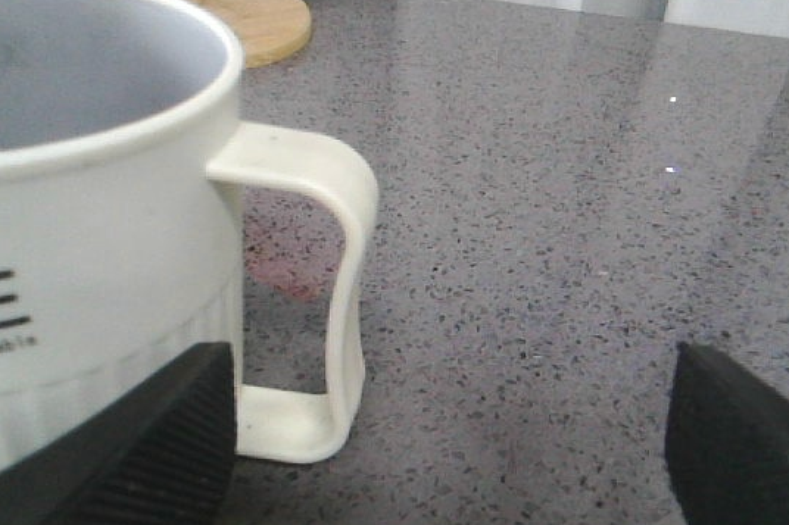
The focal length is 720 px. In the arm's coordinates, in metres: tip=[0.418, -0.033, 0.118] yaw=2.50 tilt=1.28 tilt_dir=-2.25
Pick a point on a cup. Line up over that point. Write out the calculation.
Cup: at (122, 153)
Going straight down, the gripper lands: below the image
Gap right in the image ≈ -0.054 m
Gap up in the image ≈ 0.016 m
Image right, in the arm's axes = (cos(yaw), sin(yaw)) = (cos(2.50), sin(2.50)) = (-0.801, 0.598)
Image up, in the arm's axes = (-sin(yaw), cos(yaw)) = (-0.598, -0.801)
Move = gap right * image right + gap up * image up = -0.054 * (-0.801, 0.598) + 0.016 * (-0.598, -0.801) = (0.034, -0.045) m
Goal = tip + move = (0.418, -0.033) + (0.034, -0.045) = (0.452, -0.078) m
Distance to move = sqrt(0.034^2 + (-0.045)^2) = 0.056 m
Already lined up (within 0.02 m)? 0.056 >= 0.02, so no
